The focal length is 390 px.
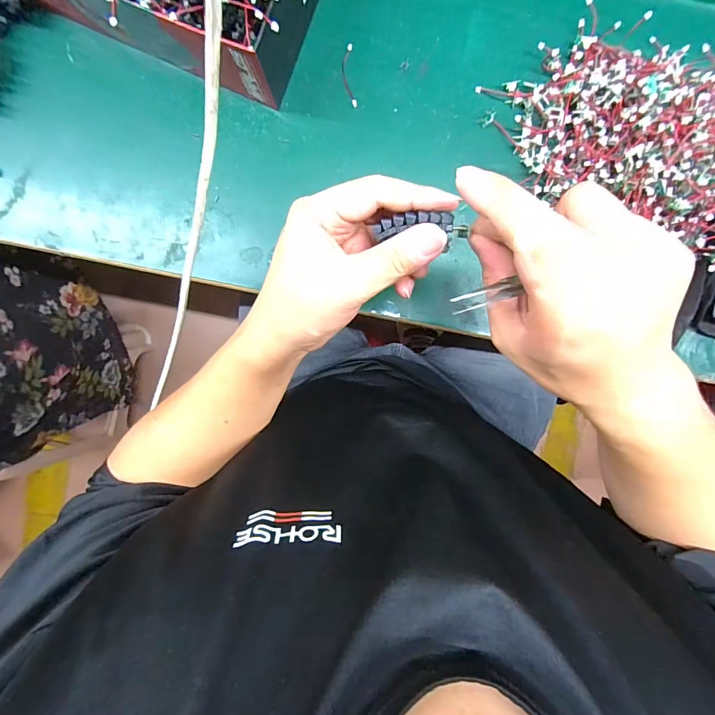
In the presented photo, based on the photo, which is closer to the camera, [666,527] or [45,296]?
[666,527]

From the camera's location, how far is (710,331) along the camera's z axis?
1.293ft

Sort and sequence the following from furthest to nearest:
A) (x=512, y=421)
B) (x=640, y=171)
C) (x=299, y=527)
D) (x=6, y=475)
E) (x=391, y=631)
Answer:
(x=6, y=475) → (x=512, y=421) → (x=640, y=171) → (x=299, y=527) → (x=391, y=631)

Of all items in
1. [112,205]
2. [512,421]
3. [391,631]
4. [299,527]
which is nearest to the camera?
[391,631]

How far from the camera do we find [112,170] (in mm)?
387

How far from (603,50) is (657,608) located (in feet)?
1.489

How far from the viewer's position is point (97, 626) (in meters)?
0.187

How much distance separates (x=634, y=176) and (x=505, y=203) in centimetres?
27.0

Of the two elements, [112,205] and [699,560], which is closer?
[699,560]

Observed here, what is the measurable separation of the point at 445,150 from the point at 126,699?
0.447 m

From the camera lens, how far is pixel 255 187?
388mm

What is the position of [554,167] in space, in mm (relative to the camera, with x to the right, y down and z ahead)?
(185, -179, 366)

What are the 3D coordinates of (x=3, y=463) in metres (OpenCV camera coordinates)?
(-0.663, 0.199, 0.727)

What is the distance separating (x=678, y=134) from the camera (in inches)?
12.64

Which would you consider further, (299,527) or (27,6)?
(27,6)

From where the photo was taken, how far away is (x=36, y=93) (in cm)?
37.6

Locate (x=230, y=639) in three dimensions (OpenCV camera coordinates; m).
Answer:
(-0.058, 0.129, 0.177)

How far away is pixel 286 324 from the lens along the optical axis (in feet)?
0.797

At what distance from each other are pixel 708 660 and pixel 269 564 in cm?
24.1

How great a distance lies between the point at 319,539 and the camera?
0.223 metres

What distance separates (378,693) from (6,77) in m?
0.564

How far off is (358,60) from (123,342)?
0.911 metres

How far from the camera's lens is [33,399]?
0.745 meters
